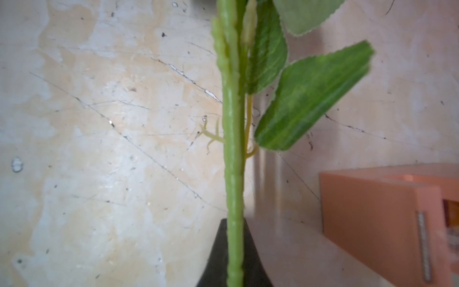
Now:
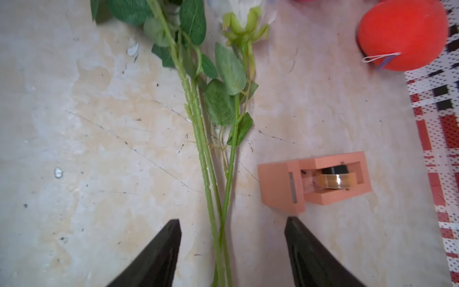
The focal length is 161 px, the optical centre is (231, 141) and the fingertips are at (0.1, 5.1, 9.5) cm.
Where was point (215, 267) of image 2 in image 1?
out of view
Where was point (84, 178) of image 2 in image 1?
[52, 174]
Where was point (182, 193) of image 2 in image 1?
[194, 210]
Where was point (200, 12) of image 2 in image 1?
out of view
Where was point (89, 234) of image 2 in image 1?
[56, 260]
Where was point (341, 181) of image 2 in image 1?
out of view
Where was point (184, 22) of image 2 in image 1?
out of view
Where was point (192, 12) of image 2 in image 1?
out of view
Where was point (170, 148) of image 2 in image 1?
[179, 137]
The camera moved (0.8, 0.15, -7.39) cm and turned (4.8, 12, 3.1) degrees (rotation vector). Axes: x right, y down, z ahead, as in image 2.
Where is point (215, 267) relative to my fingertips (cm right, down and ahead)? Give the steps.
Match in image 1: out of view, so can't triangulate
Depth by eye: about 16.7 cm
Right of the camera: about -1.6 cm
Down from the camera: about 12.2 cm
Offset = (right, down, depth) - fingertips = (-1.6, 12.2, 16.7) - (0.1, 5.1, 9.5) = (-1.7, 7.1, 7.2) cm
Would the fingertips close on that exact spot? no
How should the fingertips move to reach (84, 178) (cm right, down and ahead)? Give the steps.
Match in image 1: (52, 174)
Lens distortion: small
With the camera's turn undone = (52, 174) rotated by (-4.8, -12, -3.1) degrees = (-53, 217)
Disparity in x = -53 - 84 = -137 px
Pixels from centre = -53 - 231 = -284 px
Depth = (focal length * move right - pixels from centre * move ahead) / disparity = (161 * 0.8 - (-284) * (-7.39)) / (-137) = (128.8 - 2098.76) / (-137) = -1969.96 / (-137) = 14.4 cm
Right of the camera: about -13.2 cm
Down from the camera: about 3.1 cm
Offset = (right, down, depth) - fingertips = (-13.2, 3.1, 14.4) - (0.1, 5.1, 9.5) = (-13.3, -2.0, 4.9) cm
Would the fingertips close on that exact spot? no
